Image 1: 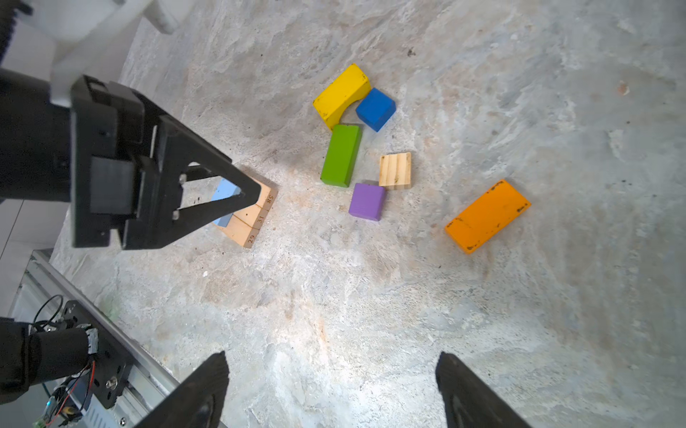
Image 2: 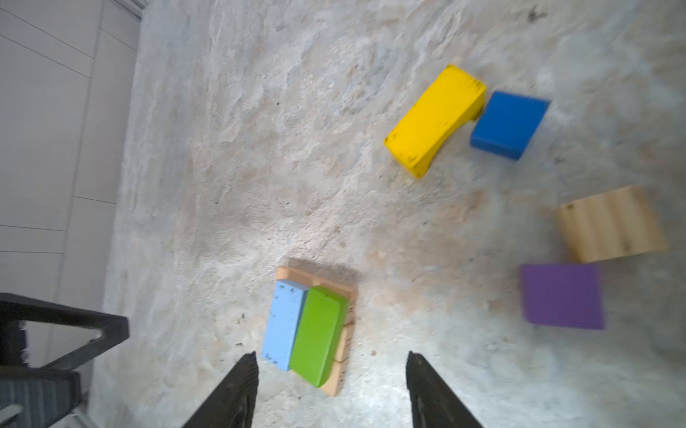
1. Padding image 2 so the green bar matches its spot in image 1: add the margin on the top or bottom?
bottom
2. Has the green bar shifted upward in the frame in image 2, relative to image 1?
no
